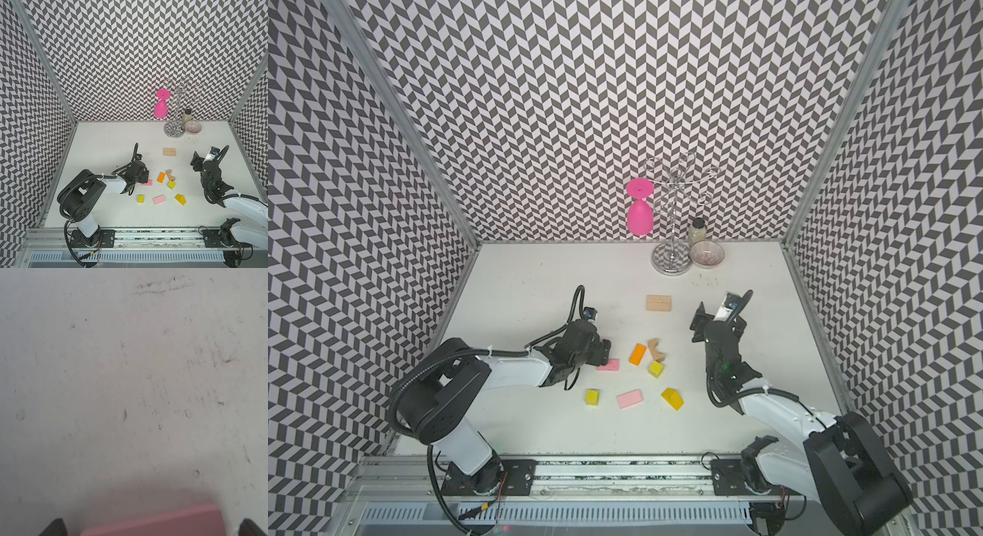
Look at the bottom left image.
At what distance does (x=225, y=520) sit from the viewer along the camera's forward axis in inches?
3.96

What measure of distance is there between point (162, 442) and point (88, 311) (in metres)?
0.09

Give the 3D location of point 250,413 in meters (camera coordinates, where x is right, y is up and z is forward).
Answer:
(0.066, -0.006, 0.117)

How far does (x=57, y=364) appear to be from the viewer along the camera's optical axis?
0.411ft

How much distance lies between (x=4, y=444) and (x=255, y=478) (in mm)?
128

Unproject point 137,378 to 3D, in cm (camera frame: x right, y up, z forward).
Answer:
(0.3, 1.2, 12.3)

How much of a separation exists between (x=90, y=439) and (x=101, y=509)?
0.03 meters

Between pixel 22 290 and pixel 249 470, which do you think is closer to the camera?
pixel 249 470

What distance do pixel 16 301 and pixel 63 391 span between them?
6.4 cm

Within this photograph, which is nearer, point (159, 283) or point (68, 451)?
point (68, 451)

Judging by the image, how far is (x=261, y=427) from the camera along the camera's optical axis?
115mm

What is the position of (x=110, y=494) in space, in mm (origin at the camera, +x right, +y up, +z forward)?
(-11, -42, 104)

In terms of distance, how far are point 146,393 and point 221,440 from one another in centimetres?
4.7

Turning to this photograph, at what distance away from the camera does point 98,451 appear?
110 mm

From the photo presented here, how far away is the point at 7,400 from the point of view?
0.12 meters

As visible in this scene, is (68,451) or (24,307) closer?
(68,451)

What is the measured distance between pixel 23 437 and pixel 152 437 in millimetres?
66

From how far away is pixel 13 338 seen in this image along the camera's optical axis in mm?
130

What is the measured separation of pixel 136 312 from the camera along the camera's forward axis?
5.40 inches

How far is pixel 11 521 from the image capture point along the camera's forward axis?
0.330ft

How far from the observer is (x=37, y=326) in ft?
0.43
